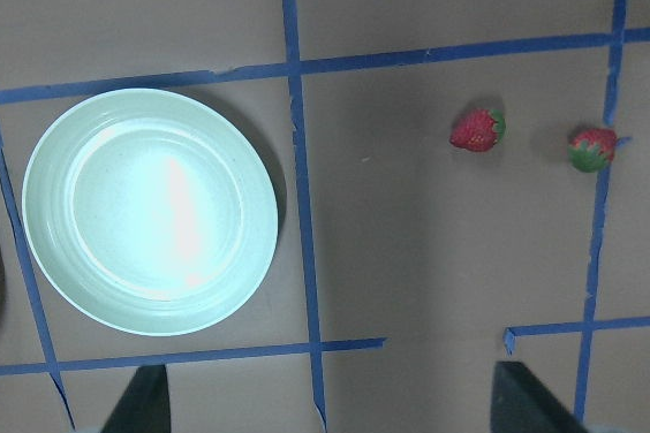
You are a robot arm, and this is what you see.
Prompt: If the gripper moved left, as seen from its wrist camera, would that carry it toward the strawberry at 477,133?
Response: no

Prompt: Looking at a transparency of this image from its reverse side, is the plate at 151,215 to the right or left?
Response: right

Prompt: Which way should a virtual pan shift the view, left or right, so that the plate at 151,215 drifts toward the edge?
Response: right

